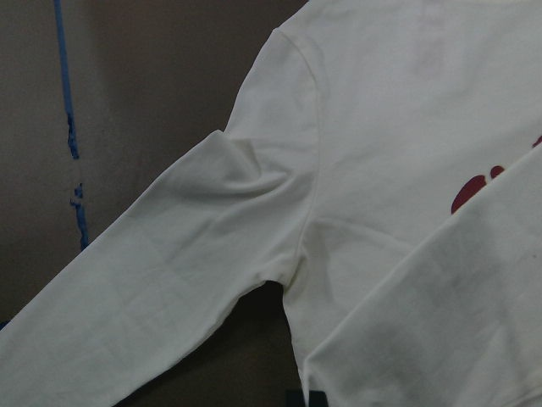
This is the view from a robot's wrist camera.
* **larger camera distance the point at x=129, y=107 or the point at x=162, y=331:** the point at x=129, y=107
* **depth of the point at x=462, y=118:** 10.8 in
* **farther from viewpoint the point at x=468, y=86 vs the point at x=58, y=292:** the point at x=58, y=292
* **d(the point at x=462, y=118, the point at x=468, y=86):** 0.9 in
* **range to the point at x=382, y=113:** 11.5 in
